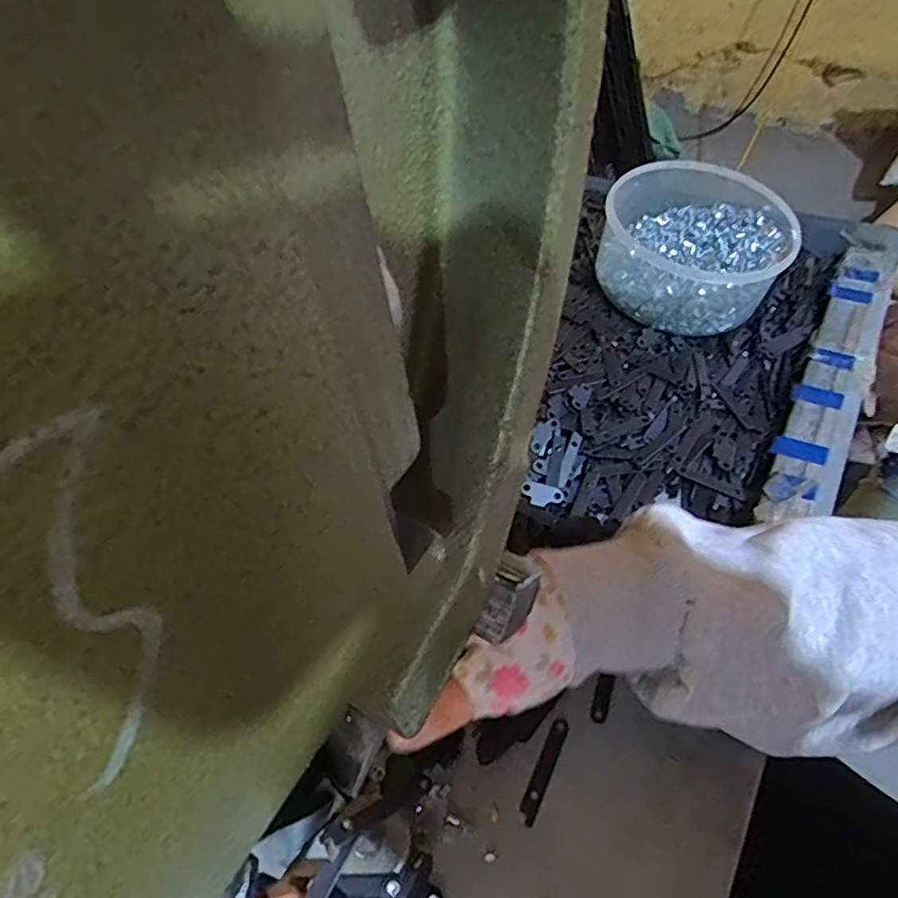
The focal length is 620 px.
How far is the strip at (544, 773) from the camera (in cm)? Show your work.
Endpoints: (563, 718), (523, 823)
True size ~ 5.8 cm
Size in the image = sqrt((563 - 523)**2 + (823 - 718)**2) = 112 px
Distance = focal length * true size / size in the image = 620 * 5.8 / 112 = 32.1 cm
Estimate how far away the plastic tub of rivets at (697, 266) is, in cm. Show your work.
Endpoints: (598, 248), (800, 248)
True size ~ 17.2 cm
Size in the image = 800 - 598 = 202 px
Distance = focal length * true size / size in the image = 620 * 17.2 / 202 = 52.8 cm
